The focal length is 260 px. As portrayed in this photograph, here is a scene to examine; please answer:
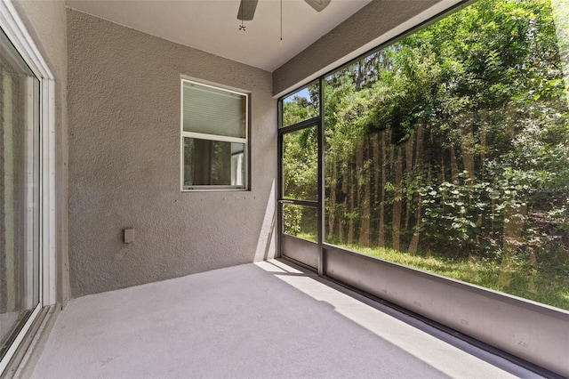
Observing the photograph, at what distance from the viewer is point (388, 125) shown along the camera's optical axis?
93.2 inches

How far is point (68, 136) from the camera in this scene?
240 cm

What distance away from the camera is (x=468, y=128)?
1.81 meters

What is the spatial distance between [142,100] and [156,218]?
1.30 metres

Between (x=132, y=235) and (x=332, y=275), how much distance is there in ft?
7.37

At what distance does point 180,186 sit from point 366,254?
2.22m

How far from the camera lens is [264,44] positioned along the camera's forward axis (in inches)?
118

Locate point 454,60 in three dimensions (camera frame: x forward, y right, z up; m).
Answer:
(1.86, 1.24, 0.93)

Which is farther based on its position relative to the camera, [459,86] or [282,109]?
[282,109]

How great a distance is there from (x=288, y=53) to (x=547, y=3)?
2.37 meters

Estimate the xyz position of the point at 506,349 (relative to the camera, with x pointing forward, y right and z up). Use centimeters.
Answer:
(163, 141, -101)

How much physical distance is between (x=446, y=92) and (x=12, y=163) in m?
2.94

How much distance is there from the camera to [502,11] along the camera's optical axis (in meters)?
1.65

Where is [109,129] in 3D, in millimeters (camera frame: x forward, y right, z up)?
(2592, -1770, 608)

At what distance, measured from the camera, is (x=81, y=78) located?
245 centimetres

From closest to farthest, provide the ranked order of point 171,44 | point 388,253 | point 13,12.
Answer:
point 13,12
point 388,253
point 171,44

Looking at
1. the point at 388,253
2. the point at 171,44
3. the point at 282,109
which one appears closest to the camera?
the point at 388,253

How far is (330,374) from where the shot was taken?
1.46m

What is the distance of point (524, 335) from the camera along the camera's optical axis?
61.4 inches

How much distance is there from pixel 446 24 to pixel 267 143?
2.38 m

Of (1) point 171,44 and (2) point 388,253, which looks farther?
(1) point 171,44

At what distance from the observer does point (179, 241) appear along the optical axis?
3021 mm

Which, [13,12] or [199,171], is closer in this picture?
[13,12]
